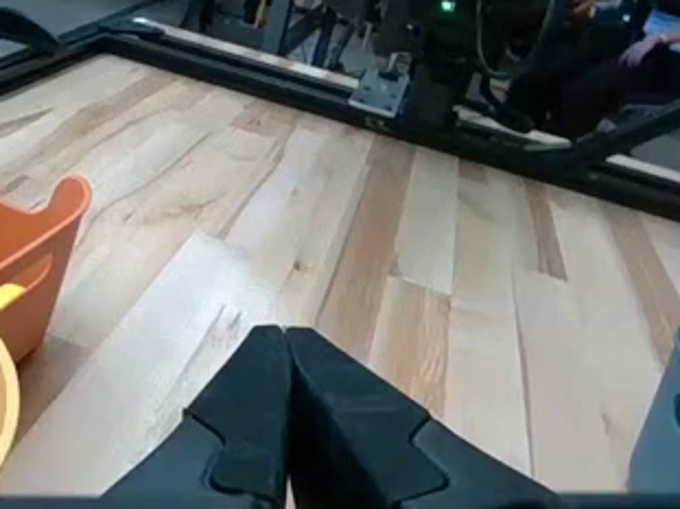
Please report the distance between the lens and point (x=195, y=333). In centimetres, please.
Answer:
38 cm
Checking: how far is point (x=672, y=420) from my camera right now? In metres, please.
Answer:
0.33 m
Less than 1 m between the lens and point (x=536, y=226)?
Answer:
yep
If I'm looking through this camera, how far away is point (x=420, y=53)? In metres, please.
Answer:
0.72 m
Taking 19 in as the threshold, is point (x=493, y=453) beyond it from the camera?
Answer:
nope
